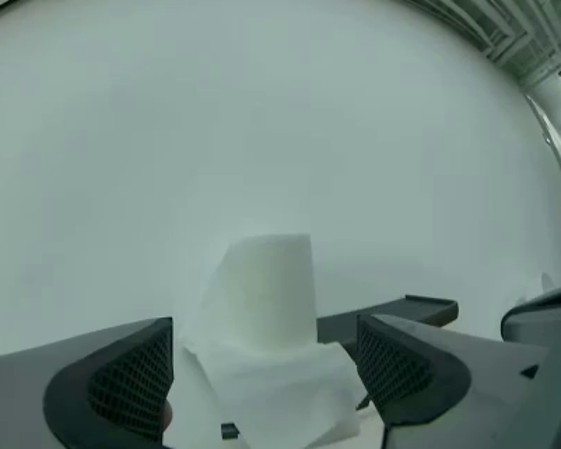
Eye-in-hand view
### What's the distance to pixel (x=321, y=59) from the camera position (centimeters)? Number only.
39.8

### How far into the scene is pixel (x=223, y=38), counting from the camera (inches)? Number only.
14.0

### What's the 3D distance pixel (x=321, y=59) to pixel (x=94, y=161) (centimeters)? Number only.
48.9

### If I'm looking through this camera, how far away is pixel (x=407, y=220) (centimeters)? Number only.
33.6

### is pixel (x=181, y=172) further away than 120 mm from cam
yes

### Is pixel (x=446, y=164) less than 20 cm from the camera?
no

